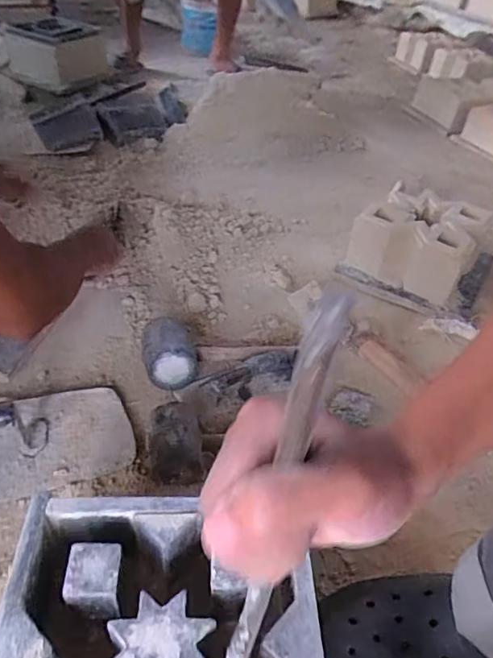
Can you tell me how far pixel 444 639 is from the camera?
401 millimetres

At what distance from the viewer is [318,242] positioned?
1042mm

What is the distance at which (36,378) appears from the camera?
67.2 centimetres

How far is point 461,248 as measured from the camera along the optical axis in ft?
2.835

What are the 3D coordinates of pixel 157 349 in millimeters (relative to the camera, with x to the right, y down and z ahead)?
(-116, 27, 658)

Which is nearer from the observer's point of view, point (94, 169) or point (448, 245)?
point (448, 245)

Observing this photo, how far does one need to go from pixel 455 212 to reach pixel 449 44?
1.973 metres

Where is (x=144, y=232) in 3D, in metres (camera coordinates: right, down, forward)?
(-0.185, -0.175, 0.921)

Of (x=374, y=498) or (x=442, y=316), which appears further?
(x=442, y=316)

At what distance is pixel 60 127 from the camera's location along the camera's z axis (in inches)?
47.61

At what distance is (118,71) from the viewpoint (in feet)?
5.156

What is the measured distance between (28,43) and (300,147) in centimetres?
78.1

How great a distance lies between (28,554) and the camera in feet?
1.248

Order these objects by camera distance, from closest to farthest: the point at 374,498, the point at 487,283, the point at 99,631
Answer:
the point at 374,498 < the point at 99,631 < the point at 487,283

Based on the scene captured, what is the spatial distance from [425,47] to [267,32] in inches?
30.59

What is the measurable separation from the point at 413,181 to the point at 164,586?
48.28 inches

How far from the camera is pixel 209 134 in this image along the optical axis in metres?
1.302

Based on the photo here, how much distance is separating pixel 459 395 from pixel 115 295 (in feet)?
2.147

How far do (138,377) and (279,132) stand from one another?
0.939 m

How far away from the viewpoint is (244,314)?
2.765 ft

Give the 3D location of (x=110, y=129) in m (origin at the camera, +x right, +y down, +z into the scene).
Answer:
(-0.328, -0.482, 1.230)

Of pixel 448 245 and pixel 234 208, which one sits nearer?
pixel 448 245

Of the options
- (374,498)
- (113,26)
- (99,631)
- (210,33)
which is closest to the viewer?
(374,498)
